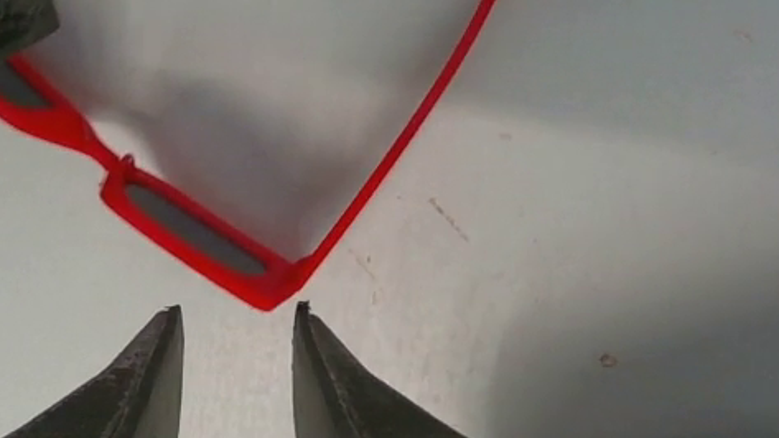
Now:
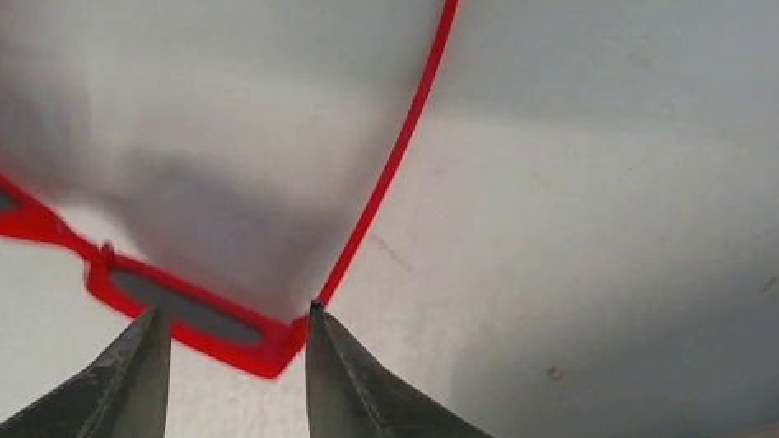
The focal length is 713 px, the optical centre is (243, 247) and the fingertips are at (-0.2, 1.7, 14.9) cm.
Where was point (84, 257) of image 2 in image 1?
[104, 166]
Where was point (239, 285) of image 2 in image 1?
[250, 216]
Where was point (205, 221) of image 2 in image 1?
[230, 150]
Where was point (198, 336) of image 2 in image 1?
[204, 261]
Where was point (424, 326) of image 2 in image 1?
[474, 299]
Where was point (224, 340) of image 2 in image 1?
[229, 267]
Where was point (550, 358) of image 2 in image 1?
[605, 343]
